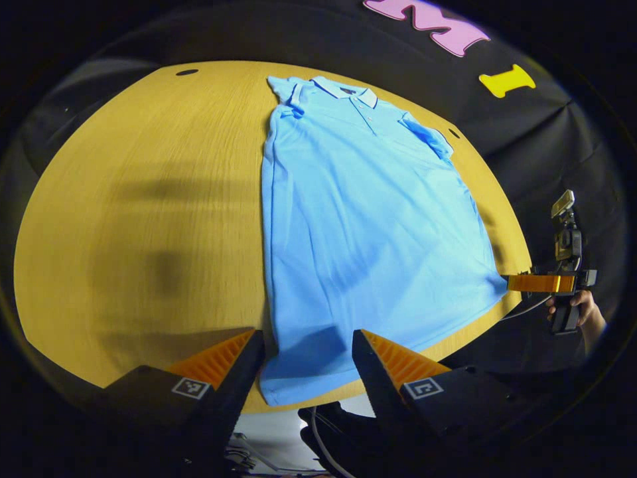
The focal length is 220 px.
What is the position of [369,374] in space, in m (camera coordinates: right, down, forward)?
(0.031, 0.089, 0.098)

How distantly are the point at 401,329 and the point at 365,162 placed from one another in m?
0.220

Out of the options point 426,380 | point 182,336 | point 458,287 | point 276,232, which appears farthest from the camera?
point 458,287

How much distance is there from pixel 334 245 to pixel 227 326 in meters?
0.113

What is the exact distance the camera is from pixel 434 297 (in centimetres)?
19.5

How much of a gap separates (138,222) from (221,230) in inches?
3.05

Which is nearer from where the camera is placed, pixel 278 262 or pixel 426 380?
pixel 426 380

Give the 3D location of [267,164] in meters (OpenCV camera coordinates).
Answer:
(-0.050, -0.085, 0.195)

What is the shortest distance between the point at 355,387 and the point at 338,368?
0.099ft

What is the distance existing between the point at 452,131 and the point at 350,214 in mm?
701

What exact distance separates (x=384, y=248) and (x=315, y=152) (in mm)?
142

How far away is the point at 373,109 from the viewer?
14.04 inches

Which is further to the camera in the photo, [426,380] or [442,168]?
[442,168]

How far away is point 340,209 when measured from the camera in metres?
0.200

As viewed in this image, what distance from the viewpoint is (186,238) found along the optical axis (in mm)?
141

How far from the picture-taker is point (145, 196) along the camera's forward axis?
0.139 m

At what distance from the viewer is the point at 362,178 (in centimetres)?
23.2

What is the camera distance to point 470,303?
212mm

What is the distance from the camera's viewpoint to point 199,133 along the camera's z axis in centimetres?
19.0

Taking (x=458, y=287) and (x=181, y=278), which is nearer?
(x=181, y=278)

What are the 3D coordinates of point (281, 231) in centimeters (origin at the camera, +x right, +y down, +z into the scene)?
(-3.0, -0.7, 16.9)

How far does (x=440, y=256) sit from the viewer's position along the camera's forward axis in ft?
0.735

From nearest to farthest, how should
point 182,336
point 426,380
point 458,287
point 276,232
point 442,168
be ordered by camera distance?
1. point 426,380
2. point 182,336
3. point 276,232
4. point 458,287
5. point 442,168
